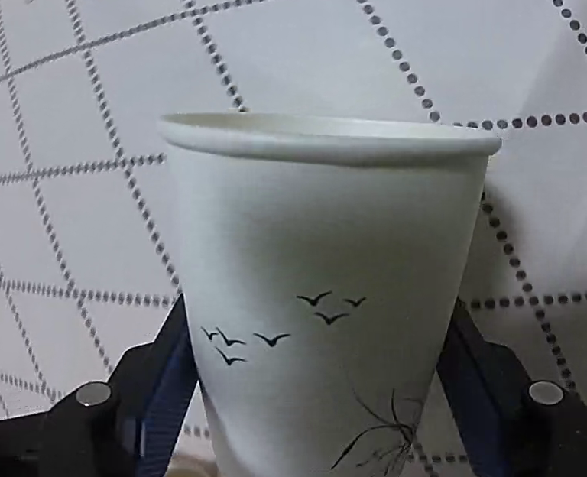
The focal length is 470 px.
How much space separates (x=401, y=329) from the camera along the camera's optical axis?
0.265ft

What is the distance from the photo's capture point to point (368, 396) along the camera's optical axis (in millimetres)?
87

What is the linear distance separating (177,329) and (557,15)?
148 mm

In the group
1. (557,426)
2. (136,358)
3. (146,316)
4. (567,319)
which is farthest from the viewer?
(146,316)

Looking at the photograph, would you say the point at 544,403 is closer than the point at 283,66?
Yes

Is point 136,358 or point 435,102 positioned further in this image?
point 435,102

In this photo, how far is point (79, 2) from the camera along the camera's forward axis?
0.197 m

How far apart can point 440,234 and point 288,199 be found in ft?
0.086

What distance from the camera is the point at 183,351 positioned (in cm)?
9.7

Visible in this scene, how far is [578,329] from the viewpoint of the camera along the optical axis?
13.3 centimetres

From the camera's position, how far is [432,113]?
0.144m

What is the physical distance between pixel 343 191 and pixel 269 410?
4.8 centimetres

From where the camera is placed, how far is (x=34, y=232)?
0.218 m

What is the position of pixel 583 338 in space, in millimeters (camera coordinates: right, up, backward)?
(95, -36, -133)

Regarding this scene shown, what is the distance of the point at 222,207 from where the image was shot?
7.4 centimetres

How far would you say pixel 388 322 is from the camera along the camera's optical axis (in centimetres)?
7.9

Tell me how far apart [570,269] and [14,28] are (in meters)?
0.298

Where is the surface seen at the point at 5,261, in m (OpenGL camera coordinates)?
(-0.163, -0.018, -0.230)

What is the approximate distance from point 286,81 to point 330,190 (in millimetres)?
107

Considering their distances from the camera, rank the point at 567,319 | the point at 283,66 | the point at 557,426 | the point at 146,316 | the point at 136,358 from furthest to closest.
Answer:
1. the point at 146,316
2. the point at 283,66
3. the point at 567,319
4. the point at 136,358
5. the point at 557,426

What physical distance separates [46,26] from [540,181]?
243 mm

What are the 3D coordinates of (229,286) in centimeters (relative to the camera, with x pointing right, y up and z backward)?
(-1.1, -0.8, -8.0)

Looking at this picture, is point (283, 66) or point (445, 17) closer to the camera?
point (445, 17)
